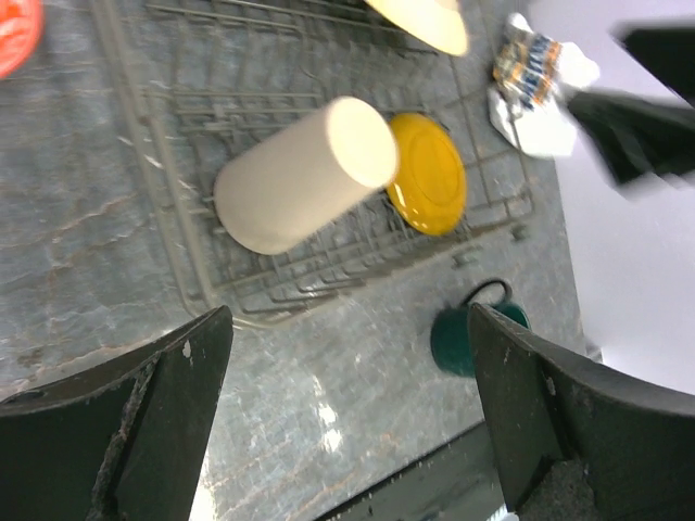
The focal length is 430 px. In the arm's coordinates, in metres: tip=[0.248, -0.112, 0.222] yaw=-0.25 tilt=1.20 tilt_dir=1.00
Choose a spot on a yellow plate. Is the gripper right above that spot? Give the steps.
Yellow plate: pixel (428, 189)
Where the gripper would land: (165, 334)
Error right in the image: about 0.265 m
Error up in the image: about 0.169 m
Image right, in the arm's axes = (cos(yaw), sin(yaw)) = (cos(-0.25), sin(-0.25)) = (0.969, -0.247)
Image up, in the arm's axes = (-sin(yaw), cos(yaw)) = (0.247, 0.969)
Move = error right * image right + error up * image up = 0.265 * (0.969, -0.247) + 0.169 * (0.247, 0.969) = (0.299, 0.098) m
Goal = tip + move = (0.248, -0.112) + (0.299, 0.098) = (0.547, -0.014) m
Distance to move = sqrt(0.299^2 + 0.098^2) = 0.315 m
Lined up (within 0.02 m)? 0.315 >= 0.02, so no
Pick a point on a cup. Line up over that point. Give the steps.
Cup: pixel (450, 342)
Where the gripper would land: (165, 334)
Error right in the image: about 0.301 m
Error up in the image: about -0.004 m
Image right, in the arm's axes = (cos(yaw), sin(yaw)) = (cos(-0.25), sin(-0.25)) = (0.969, -0.247)
Image up, in the arm's axes = (-sin(yaw), cos(yaw)) = (0.247, 0.969)
Move = error right * image right + error up * image up = 0.301 * (0.969, -0.247) + (-0.004) * (0.247, 0.969) = (0.291, -0.078) m
Goal = tip + move = (0.248, -0.112) + (0.291, -0.078) = (0.539, -0.190) m
Distance to move = sqrt(0.291^2 + (-0.078)^2) = 0.301 m
Lined up before moving (within 0.02 m)? 0.301 >= 0.02, so no
